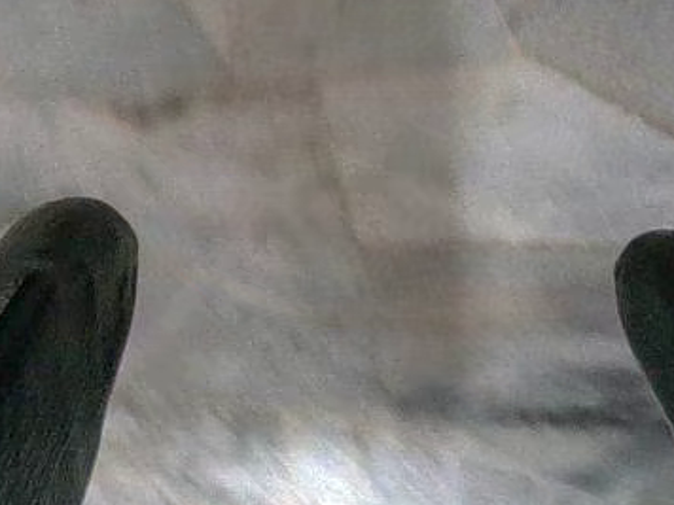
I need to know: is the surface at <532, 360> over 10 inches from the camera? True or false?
true
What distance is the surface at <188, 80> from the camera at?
25.6 inches
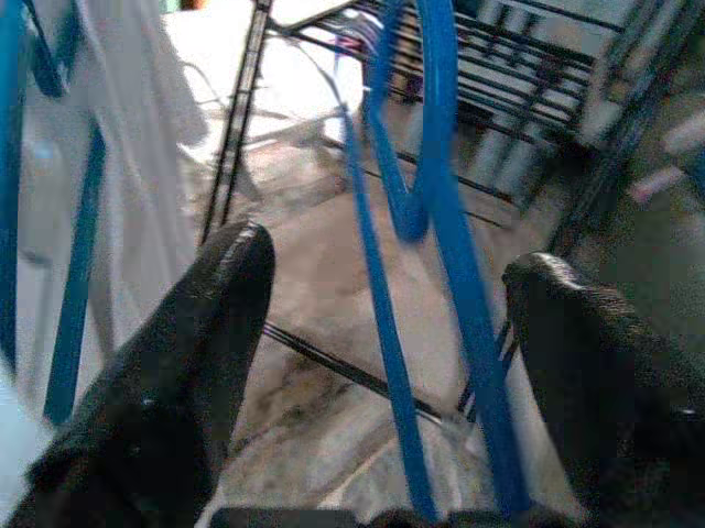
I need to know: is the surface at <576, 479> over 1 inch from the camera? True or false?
true
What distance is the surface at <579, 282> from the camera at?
3.2 inches
